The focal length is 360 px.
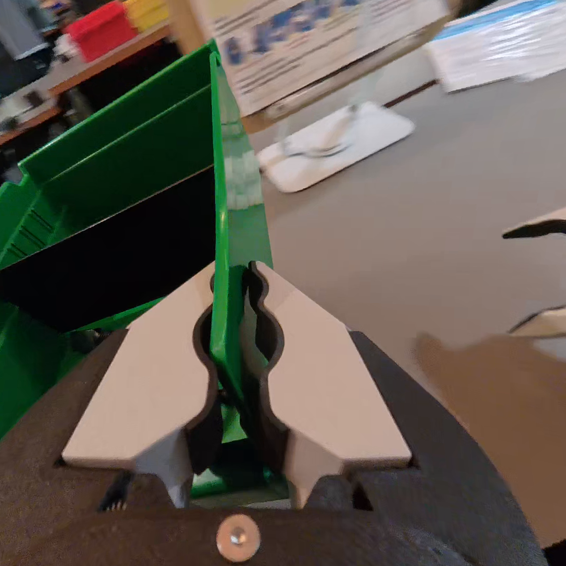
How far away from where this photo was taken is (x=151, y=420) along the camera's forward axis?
68 mm

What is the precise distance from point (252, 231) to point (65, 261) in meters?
0.134

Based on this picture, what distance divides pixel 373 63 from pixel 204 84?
28.4cm

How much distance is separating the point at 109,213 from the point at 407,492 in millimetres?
349

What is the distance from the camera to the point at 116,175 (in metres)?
0.314

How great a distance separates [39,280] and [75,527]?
226 mm

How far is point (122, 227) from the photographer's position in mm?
208

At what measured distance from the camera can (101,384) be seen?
0.074 metres

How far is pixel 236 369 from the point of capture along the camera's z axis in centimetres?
10.3

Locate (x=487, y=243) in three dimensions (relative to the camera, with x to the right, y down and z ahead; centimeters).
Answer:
(21.8, -4.3, 42.5)

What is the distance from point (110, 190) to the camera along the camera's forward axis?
0.322 m

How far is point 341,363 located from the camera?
0.282 ft

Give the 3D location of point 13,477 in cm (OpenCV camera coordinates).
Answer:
(-4.6, 3.3, 5.5)

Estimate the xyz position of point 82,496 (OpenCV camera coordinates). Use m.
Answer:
(-0.033, 0.035, 0.054)

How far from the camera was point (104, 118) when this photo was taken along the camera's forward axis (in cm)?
28.7

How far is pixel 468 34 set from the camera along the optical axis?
74.4 centimetres
